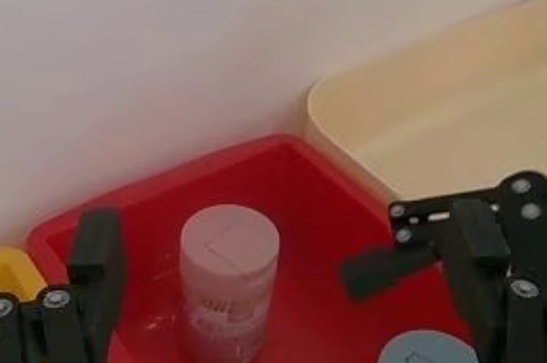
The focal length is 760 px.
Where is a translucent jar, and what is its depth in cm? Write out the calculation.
Pixel: (230, 279)
Edges: (182, 286), (274, 286)
Span in pixels = 274 − 182 = 92 px
Real span ≈ 4.7 cm
Depth = focal length × real span ÷ span in pixels = 760 × 4.7 ÷ 92 = 38.8 cm
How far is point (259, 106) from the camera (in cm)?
48.7
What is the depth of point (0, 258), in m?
0.372
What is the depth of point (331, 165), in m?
0.463
